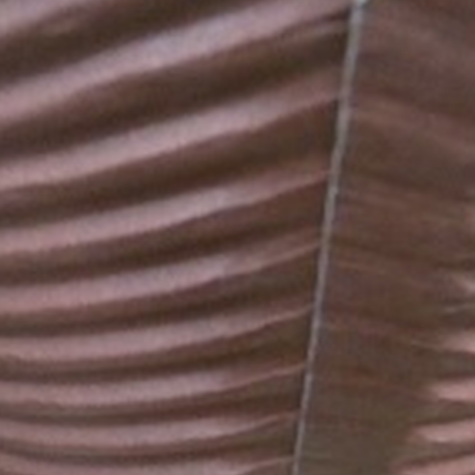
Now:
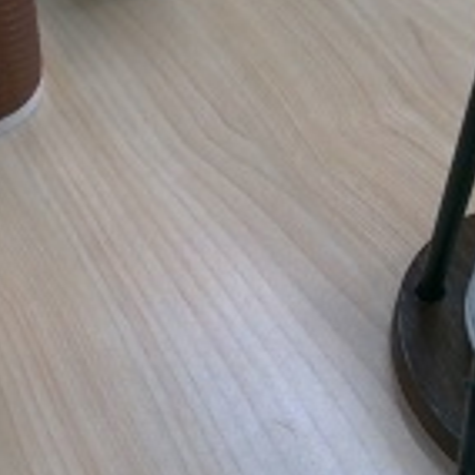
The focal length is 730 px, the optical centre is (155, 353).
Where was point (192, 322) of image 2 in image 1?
hidden
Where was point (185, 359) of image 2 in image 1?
hidden
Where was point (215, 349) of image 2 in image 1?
hidden
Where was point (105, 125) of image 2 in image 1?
hidden
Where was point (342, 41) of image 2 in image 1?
out of view
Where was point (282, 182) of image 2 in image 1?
out of view
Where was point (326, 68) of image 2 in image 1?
out of view
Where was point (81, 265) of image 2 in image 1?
hidden
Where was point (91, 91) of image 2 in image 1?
hidden
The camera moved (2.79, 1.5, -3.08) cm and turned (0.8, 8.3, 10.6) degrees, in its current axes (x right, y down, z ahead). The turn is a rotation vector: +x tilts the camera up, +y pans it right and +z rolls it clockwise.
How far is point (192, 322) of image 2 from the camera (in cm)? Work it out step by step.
Same point in image 1: hidden, so can't triangulate
Estimated depth ≈ 23.0 cm
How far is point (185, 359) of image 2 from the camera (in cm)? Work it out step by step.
Same point in image 1: hidden, so can't triangulate
Estimated depth ≈ 22.2 cm
